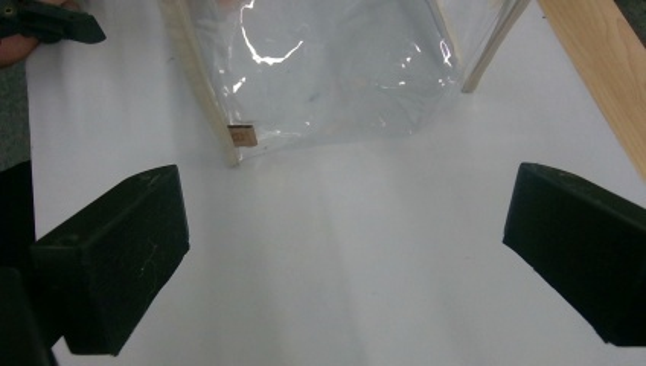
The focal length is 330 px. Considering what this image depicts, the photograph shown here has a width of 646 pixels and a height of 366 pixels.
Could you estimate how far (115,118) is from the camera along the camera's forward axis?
294 mm

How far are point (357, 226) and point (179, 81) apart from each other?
0.683ft

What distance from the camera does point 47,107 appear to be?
0.973 ft

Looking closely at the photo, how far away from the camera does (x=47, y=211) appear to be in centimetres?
27.0

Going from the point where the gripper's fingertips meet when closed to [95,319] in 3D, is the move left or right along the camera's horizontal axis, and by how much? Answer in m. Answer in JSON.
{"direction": "left", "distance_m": 0.049}

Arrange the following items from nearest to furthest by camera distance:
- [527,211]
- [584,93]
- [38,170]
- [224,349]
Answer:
[527,211] < [224,349] < [38,170] < [584,93]

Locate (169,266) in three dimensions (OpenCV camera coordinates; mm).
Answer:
(-37, 20, 80)

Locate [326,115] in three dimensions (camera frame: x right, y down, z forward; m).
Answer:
(0.004, -0.060, 0.295)

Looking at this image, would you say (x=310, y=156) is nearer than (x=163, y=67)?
Yes

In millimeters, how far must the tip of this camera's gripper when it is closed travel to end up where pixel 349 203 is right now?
162

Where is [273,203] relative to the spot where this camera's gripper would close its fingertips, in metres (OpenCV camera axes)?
(-0.049, 0.011, 0.161)

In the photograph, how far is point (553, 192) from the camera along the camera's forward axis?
0.247 feet

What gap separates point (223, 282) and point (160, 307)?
0.162 feet

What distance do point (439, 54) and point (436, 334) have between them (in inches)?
9.70

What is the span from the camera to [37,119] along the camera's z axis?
0.29 meters

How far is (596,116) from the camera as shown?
296 millimetres

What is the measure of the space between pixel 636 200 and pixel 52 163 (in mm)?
494

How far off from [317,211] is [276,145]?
68 millimetres

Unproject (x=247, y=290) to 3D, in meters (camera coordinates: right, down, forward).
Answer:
(-0.058, 0.083, 0.254)

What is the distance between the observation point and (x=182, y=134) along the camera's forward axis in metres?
0.29

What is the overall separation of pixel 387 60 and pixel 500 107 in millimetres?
111

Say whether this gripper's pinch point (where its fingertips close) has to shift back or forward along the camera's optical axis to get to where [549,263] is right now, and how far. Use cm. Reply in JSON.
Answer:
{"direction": "back", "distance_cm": 3.5}

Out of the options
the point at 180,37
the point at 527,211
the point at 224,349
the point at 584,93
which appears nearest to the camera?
the point at 527,211

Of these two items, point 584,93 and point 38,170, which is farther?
point 584,93

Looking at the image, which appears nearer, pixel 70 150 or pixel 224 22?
pixel 70 150

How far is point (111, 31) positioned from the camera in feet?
1.05

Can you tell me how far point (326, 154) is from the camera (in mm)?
285
